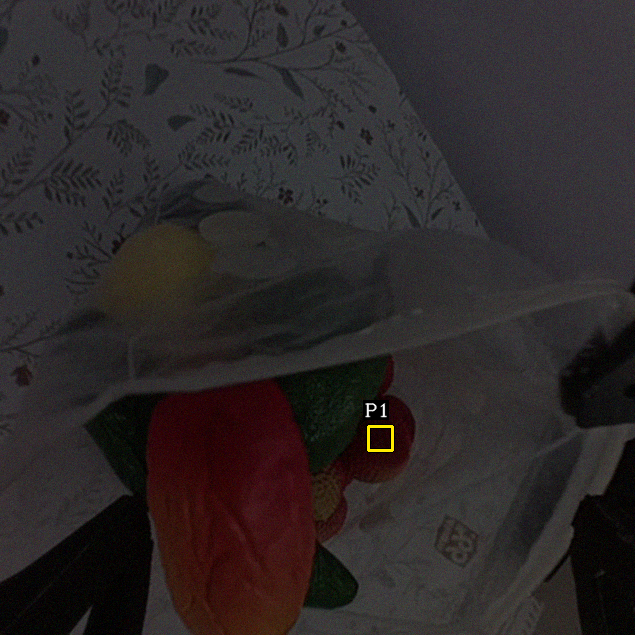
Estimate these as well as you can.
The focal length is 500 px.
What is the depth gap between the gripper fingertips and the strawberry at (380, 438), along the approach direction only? ~3.8in
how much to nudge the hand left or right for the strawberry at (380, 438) Right 0.3in
